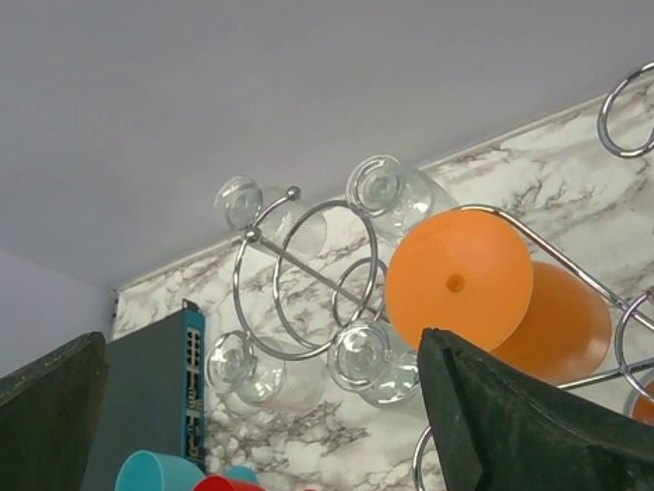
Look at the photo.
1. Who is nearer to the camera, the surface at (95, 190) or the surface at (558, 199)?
It's the surface at (558, 199).
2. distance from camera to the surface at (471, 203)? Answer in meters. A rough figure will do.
I'd estimate 0.69 meters.
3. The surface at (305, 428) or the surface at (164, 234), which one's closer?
Going with the surface at (305, 428).
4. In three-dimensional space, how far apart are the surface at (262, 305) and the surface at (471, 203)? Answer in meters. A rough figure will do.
The distance is about 0.34 meters.
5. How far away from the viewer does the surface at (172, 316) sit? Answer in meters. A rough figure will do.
It's about 0.86 meters away.
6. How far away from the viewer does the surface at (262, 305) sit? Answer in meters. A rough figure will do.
Roughly 0.82 meters.
